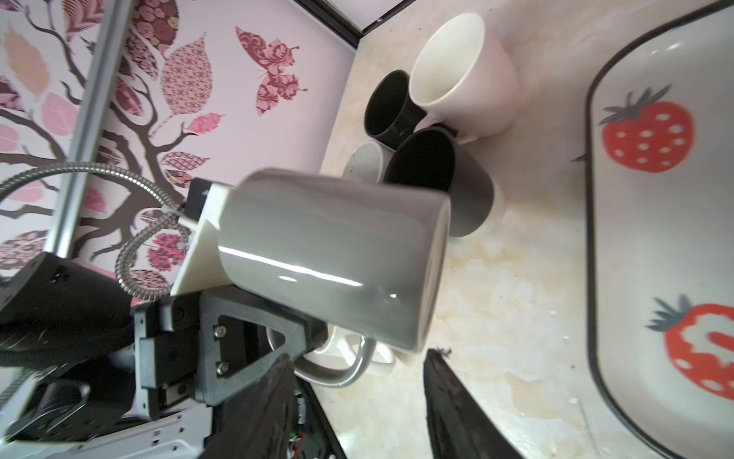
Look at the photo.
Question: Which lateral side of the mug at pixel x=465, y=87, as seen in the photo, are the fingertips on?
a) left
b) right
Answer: a

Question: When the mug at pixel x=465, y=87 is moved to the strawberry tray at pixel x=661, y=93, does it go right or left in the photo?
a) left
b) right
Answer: b

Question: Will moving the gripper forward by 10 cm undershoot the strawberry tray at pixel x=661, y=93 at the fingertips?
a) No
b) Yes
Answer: b

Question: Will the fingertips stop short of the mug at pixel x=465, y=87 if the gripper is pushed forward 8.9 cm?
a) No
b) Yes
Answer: b

